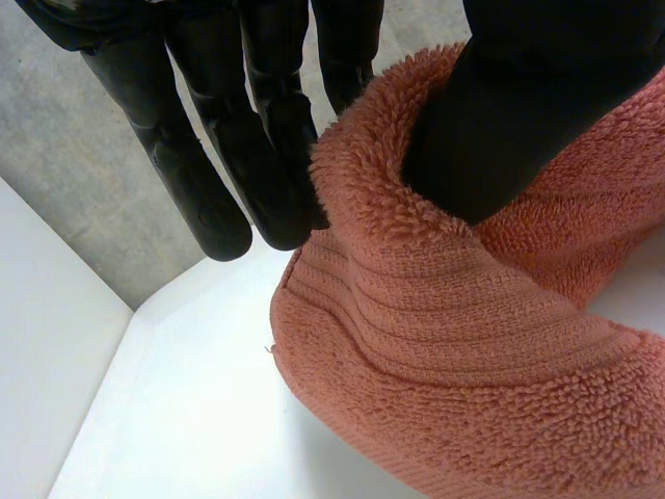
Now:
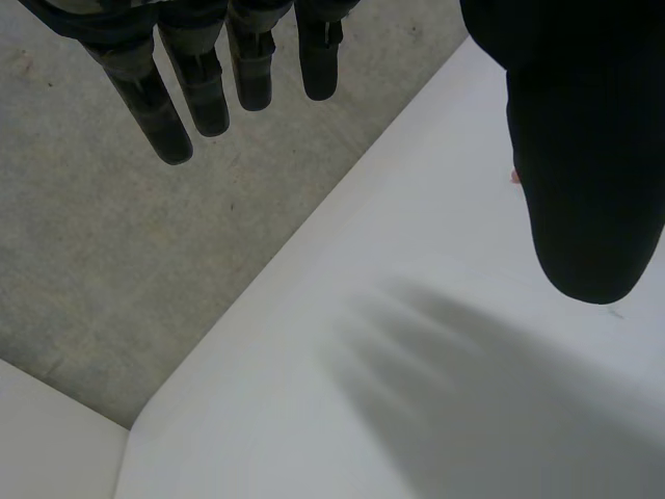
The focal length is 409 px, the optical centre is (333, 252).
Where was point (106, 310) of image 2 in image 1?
[139, 193]
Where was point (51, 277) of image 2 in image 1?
[95, 146]
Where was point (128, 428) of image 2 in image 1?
[133, 310]
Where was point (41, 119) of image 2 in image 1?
out of view
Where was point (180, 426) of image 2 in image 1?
[185, 314]
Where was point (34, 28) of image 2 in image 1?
out of view
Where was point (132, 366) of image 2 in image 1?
[150, 253]
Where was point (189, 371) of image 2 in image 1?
[203, 271]
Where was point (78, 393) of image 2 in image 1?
[95, 264]
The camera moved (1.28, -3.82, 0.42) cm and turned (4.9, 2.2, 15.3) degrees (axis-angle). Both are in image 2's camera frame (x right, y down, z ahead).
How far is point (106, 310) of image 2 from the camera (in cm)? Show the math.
Match in image 1: (139, 193)
Lens distortion: small
With the camera's turn undone = (139, 193) rotated by (-4.9, -2.2, -15.3) degrees = (116, 283)
Shift in y = 283 − 310 = -27 px
Pixels from centre = 283 − 252 = 31 px
Depth = (focal length × move down − pixels from centre × move ahead) / shift = (409 × (-3.82) − 31 × 0.42) / (-27) = (-1562.38 − 13.02) / (-27) = -1575.4 / (-27) = 58.3 cm
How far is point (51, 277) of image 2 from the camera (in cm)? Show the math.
Match in image 1: (95, 146)
Lens distortion: small
With the camera's turn undone = (95, 146) rotated by (-4.9, -2.2, -15.3) degrees = (61, 249)
Shift in y = 249 − 277 = -28 px
Pixels from centre = 249 − 252 = -3 px
Depth = (focal length × move down − pixels from centre × move ahead) / shift = (409 × (-3.82) − (-3) × 0.42) / (-28) = (-1562.38 − (-1.26)) / (-28) = -1561.12 / (-28) = 55.8 cm
